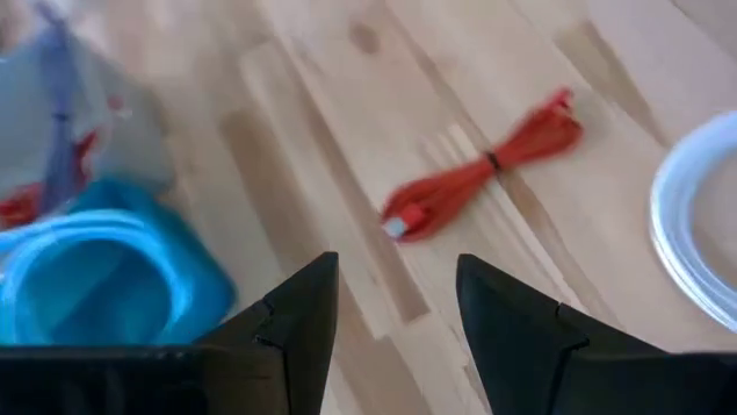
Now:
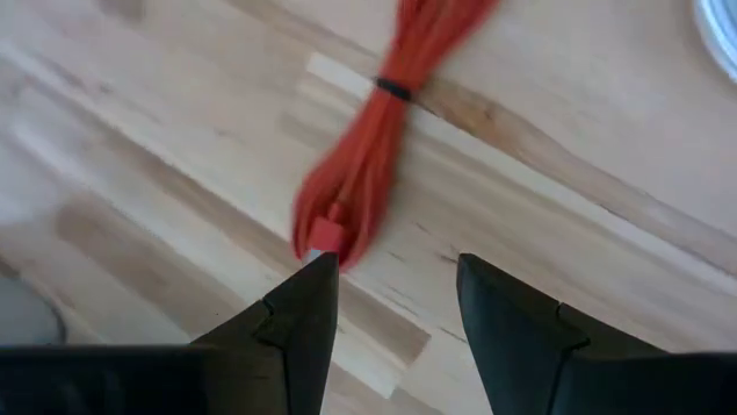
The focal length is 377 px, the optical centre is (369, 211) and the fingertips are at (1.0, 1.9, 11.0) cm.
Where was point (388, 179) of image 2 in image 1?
[459, 208]
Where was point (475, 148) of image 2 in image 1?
[516, 218]
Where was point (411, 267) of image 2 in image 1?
[442, 263]
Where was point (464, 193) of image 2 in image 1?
[498, 239]
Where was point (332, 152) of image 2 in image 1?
[438, 176]
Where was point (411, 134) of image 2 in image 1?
[485, 192]
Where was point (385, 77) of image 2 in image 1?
[491, 155]
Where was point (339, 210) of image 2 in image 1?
[425, 206]
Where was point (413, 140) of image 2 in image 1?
[485, 196]
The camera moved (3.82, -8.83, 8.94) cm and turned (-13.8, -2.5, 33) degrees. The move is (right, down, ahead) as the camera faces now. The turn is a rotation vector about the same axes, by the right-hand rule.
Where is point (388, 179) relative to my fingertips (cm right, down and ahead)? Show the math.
In image 1: (459, 208)
Lens distortion: small
Without the rotation = (459, 208) rotated by (13.8, 2.5, -33) degrees = (437, 63)
Disparity in y = 63 - 179 = -116 px
Pixels from centre = 63 - 211 = -148 px
Depth = (focal length * move down - pixels from centre * move ahead) / disparity = (377 * (-8.83) - (-148) * 8.94) / (-116) = (-3328.91 - (-1323.12)) / (-116) = -2005.79 / (-116) = 17.3 cm
Right of the camera = (x - centre x) * depth / focal length = (388 - 369) * 17.3 / 377 = 0.9 cm
Down from the camera = (y - centre y) * depth / focal length = (179 - 211) * 17.3 / 377 = -1.5 cm
From the fingertips = (right, down, depth) - fingertips = (0.9, -1.5, 17.3) - (1.0, 1.9, 11.0) = (-0.1, -3.4, 6.3) cm
Would closing now pinch that exact spot? no
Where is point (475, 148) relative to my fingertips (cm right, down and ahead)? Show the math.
In image 1: (516, 218)
Lens distortion: small
Without the rotation = (516, 218) rotated by (13.8, 2.5, -33) degrees = (495, 37)
Disparity in y = 37 - 148 = -111 px
Pixels from centre = 37 - 211 = -174 px
Depth = (focal length * move down - pixels from centre * move ahead) / disparity = (377 * (-8.83) - (-174) * 8.94) / (-111) = (-3328.91 - (-1555.56)) / (-111) = -1773.35 / (-111) = 16.0 cm
Right of the camera = (x - centre x) * depth / focal length = (475 - 369) * 16.0 / 377 = 4.5 cm
Down from the camera = (y - centre y) * depth / focal length = (148 - 211) * 16.0 / 377 = -2.7 cm
From the fingertips = (right, down, depth) - fingertips = (4.5, -2.7, 16.0) - (1.0, 1.9, 11.0) = (3.5, -4.6, 5.0) cm
Would closing now pinch that exact spot? no
